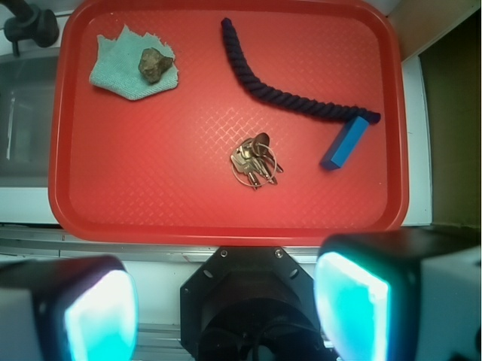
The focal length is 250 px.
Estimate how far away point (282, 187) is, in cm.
28.5
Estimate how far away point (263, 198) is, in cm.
28.4
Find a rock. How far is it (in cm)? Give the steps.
Location: (153, 64)
Edges: (145, 78), (160, 53)
Apparent span = √((160 − 145)² + (78 − 53)²) = 29 px
Real span ≈ 3.2 cm
Distance = focal length × real span / apparent span = 250 × 3.2 / 29 = 27.6 cm
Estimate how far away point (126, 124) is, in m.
0.285
